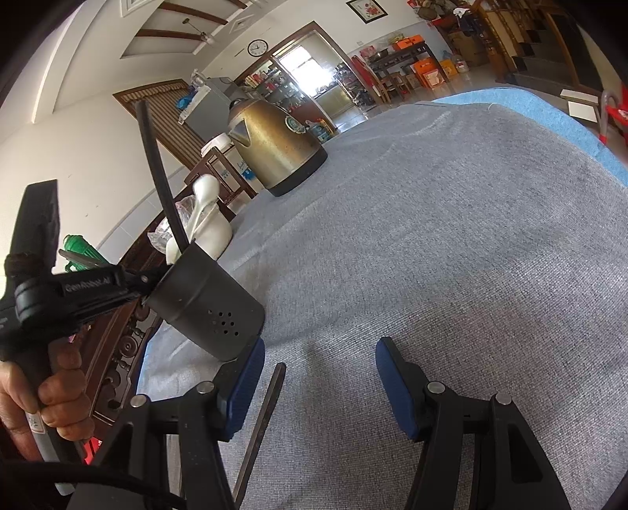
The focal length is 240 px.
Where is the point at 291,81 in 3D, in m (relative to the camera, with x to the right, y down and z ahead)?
(-0.464, -3.448, 3.230)

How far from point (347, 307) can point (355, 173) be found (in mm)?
221

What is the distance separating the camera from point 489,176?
148 millimetres

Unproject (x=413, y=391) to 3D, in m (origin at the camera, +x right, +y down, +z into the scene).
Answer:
(0.034, 0.041, 0.074)

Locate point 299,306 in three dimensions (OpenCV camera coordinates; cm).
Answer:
(-1.6, 2.6, 20.7)

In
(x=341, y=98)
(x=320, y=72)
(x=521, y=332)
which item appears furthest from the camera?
(x=341, y=98)

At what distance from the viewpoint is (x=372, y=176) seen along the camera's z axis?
0.904 feet

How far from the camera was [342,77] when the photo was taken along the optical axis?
3332mm

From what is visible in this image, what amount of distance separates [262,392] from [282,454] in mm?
55

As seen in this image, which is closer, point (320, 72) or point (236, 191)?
point (236, 191)

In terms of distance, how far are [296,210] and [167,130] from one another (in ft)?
9.23

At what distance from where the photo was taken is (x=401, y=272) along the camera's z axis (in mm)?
157

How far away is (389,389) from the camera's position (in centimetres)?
9.1

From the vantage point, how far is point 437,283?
0.437 ft

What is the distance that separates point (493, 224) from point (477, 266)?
0.04m

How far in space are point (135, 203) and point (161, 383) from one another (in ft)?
6.19

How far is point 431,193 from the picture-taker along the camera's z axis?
0.605 feet

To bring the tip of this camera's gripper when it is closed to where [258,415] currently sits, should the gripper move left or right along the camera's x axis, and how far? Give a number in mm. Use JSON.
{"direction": "left", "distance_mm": 44}

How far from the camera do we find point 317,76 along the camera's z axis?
335.0cm

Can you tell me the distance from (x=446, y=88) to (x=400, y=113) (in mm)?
3166

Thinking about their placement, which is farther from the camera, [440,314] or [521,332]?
[440,314]

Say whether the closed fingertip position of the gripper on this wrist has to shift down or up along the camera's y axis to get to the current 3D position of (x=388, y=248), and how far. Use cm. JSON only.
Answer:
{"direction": "up", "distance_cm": 5.8}

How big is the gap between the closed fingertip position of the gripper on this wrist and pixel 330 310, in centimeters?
5.2

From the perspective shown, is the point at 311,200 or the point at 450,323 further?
the point at 311,200

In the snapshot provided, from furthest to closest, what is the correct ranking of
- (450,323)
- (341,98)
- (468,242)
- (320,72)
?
(341,98) → (320,72) → (468,242) → (450,323)

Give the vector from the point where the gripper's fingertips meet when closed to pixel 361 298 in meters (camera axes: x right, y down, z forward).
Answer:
(0.030, -0.021, 0.037)

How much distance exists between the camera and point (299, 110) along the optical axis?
3.60m
